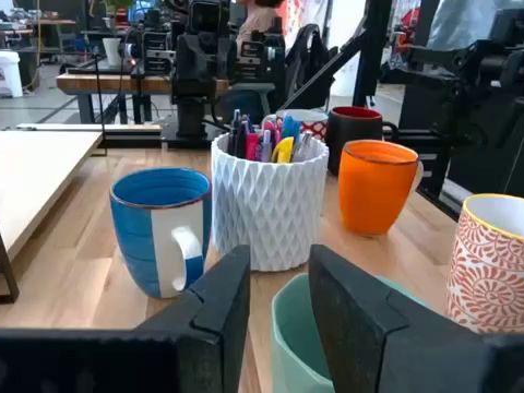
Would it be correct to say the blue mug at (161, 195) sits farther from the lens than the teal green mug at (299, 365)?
yes
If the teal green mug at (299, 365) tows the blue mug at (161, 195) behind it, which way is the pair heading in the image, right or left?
right
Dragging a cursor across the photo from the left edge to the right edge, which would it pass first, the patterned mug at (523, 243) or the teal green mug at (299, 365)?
the teal green mug
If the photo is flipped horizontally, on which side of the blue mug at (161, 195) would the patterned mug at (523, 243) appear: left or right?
left
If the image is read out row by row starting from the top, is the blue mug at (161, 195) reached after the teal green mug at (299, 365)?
no
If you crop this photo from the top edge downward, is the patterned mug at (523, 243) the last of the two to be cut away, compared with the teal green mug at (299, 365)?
no
